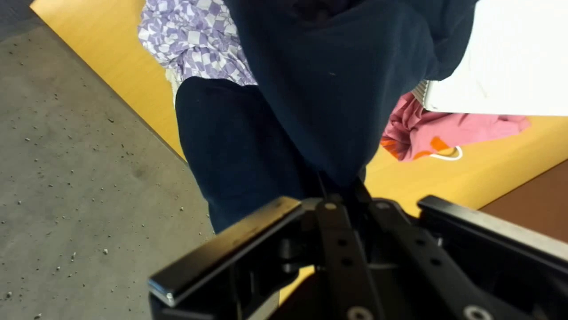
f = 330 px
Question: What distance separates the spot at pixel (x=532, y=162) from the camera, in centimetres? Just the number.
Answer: 63.9

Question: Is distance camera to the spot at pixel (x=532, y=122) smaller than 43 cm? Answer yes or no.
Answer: No

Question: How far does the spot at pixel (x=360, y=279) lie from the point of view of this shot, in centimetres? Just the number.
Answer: 8.0

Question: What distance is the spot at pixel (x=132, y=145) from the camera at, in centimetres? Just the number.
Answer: 60.2

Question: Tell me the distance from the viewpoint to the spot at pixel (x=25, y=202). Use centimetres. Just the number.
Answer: 41.6

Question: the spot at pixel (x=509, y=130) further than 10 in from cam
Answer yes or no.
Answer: Yes

